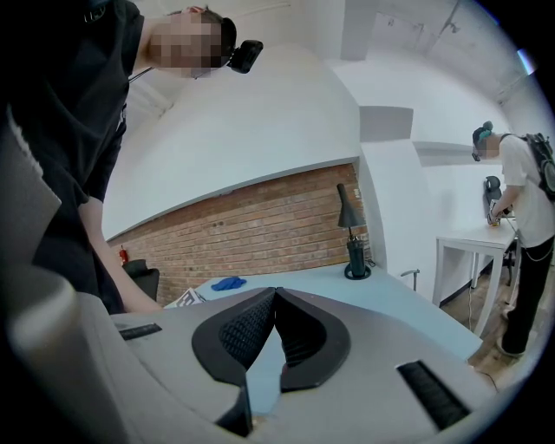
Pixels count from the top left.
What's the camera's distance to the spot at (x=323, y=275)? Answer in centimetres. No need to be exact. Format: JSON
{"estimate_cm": 71}
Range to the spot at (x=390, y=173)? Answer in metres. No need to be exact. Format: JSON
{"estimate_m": 0.60}
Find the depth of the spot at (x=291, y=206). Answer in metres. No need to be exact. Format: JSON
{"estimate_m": 0.90}
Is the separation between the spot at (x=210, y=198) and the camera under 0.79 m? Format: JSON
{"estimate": false}
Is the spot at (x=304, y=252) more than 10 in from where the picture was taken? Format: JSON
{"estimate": true}
